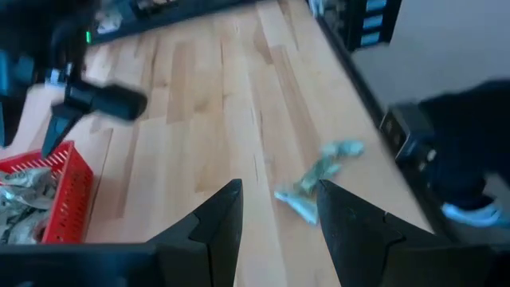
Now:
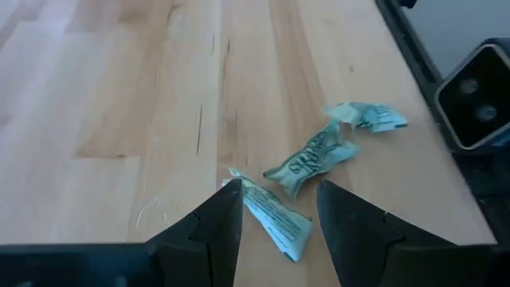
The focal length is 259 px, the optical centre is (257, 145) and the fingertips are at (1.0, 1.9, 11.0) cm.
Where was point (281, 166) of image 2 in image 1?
[301, 180]
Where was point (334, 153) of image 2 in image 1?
[328, 170]
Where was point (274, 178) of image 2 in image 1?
[299, 186]
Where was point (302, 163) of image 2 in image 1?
[312, 176]
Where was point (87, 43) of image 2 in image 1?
[181, 128]
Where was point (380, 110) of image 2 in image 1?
[349, 144]
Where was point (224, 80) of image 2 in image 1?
[263, 138]
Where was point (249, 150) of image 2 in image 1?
[283, 175]
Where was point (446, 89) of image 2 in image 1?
[382, 127]
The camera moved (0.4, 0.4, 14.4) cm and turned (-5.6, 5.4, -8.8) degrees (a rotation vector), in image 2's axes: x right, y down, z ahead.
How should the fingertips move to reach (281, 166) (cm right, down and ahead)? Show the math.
Match in image 1: (301, 180)
Lens distortion: small
With the camera's turn undone = (301, 180) rotated by (5.6, -5.4, 8.8) degrees = (272, 159)
Shift in x = 272 - 281 = -9 px, too small to triangulate
Depth by eye ≈ 13.8 cm
Right of the camera = (x - centre x) * depth / focal length = (281 - 257) * 13.8 / 259 = 1.3 cm
Down from the camera = (y - centre y) * depth / focal length = (166 - 145) * 13.8 / 259 = 1.1 cm
From the fingertips = (right, down, depth) - fingertips = (1.3, 1.1, 13.8) - (1.0, 1.9, 11.0) = (0.3, -0.8, 2.8) cm
Between the fingers? no
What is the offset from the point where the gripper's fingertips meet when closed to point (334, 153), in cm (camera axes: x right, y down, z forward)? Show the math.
Match in image 1: (328, 170)
Lens distortion: small
With the camera's turn undone = (328, 170) rotated by (5.6, -5.4, 8.8) degrees = (299, 153)
Shift in x = 299 - 334 = -35 px
Pixels from centre = 299 - 257 = 42 px
Depth = (focal length * move right - pixels from centre * move ahead) / shift = (259 * 0.4 - 42 * 14.4) / (-35) = (103.6 - 604.8) / (-35) = -501.2 / (-35) = 14.3 cm
Right of the camera = (x - centre x) * depth / focal length = (334 - 257) * 14.3 / 259 = 4.3 cm
Down from the camera = (y - centre y) * depth / focal length = (153 - 145) * 14.3 / 259 = 0.4 cm
From the fingertips = (right, down, depth) - fingertips = (4.3, 0.4, 14.3) - (1.0, 1.9, 11.0) = (3.3, -1.5, 3.3) cm
Between the fingers? no
